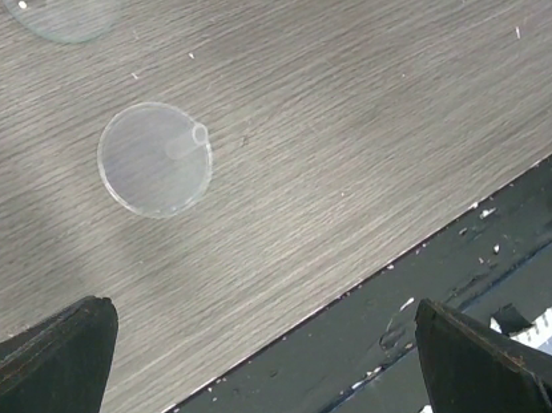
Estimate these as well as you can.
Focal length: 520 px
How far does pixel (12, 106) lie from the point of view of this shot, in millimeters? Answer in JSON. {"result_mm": 268}
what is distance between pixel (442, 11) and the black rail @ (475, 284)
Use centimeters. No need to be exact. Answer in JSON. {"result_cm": 20}
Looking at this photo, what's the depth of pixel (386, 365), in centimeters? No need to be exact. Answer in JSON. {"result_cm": 35}
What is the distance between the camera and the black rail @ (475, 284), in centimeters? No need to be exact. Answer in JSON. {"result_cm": 38}
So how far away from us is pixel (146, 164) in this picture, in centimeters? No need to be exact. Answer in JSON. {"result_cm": 29}
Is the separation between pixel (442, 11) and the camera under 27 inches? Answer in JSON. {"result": true}
